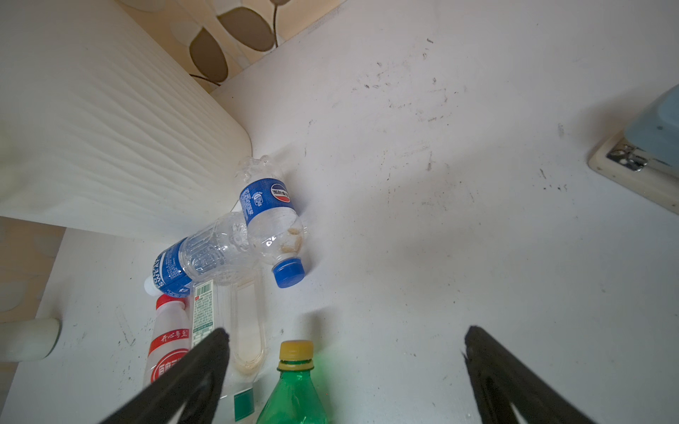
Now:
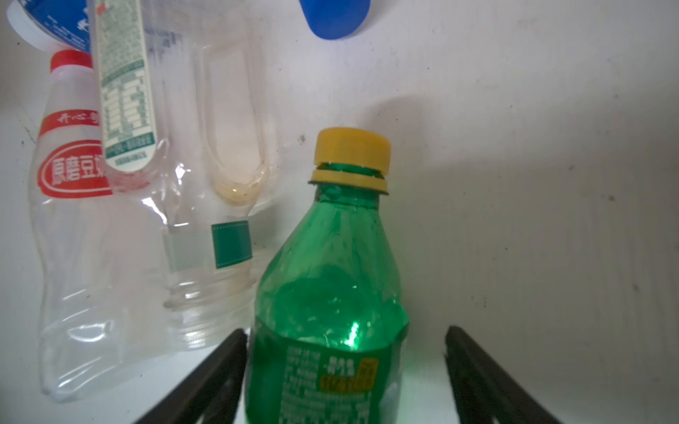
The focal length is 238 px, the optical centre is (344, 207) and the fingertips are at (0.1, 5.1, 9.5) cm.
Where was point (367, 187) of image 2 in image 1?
[303, 369]
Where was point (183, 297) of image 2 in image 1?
out of view
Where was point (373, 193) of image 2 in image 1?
[307, 370]
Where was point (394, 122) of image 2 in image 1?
[323, 320]
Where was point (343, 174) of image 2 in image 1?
[290, 366]
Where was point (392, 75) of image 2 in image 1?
[320, 296]
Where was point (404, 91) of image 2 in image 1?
[326, 303]
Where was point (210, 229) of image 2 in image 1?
[233, 397]
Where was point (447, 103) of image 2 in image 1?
[345, 309]
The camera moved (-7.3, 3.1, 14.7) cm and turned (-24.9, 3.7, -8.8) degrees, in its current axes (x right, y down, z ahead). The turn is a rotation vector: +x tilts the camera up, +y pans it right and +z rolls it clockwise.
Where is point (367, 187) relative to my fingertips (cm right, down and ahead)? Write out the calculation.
Match in image 1: (303, 369)
Lens distortion: small
With the camera's turn undone = (303, 369) rotated by (24.9, -3.7, 8.8) degrees = (281, 240)
Parallax in x = 281 - 367 = -86 px
Pixels from centre = 281 - 344 = -63 px
Depth = (focal length · move right - pixels from centre · move ahead) / parallax = (238 · (-7.3) - (-63) · 14.7) / (-86) = (-1737.4 - (-926.1)) / (-86) = -811.3 / (-86) = 9.4 cm
Right of the camera = (x - centre x) · depth / focal length = (367 - 344) · 9.4 / 238 = 0.9 cm
Down from the camera = (y - centre y) · depth / focal length = (187 - 207) · 9.4 / 238 = -0.8 cm
Offset = (right, down, depth) - fingertips = (0.9, -0.8, 9.4) - (0.1, 5.1, 9.5) = (0.8, -5.9, -0.1) cm
Between the fingers? no
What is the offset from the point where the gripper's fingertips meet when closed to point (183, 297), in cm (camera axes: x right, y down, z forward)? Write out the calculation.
Match in image 1: out of view, so can't triangulate
Estimated depth ≈ 11.2 cm
Right of the camera ≈ -7.7 cm
Down from the camera ≈ 4.0 cm
Offset = (right, down, depth) - fingertips = (-7.7, 4.0, 11.2) - (0.1, 5.1, 9.5) = (-7.8, -1.1, 1.7) cm
Between the fingers? no
